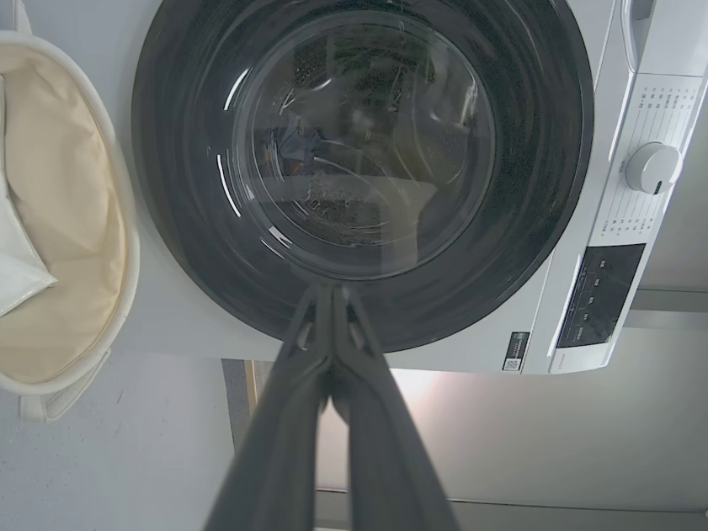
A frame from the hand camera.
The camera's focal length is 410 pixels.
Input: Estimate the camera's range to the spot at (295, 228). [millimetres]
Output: 543 mm.
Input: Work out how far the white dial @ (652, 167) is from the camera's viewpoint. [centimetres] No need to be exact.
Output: 43 cm.
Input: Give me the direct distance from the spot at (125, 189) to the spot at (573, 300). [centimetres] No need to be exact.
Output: 56 cm.
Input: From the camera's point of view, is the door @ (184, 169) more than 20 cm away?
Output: Yes.
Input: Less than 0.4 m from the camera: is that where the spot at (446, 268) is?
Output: No.
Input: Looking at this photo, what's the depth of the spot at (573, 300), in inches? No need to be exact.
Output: 20 in.
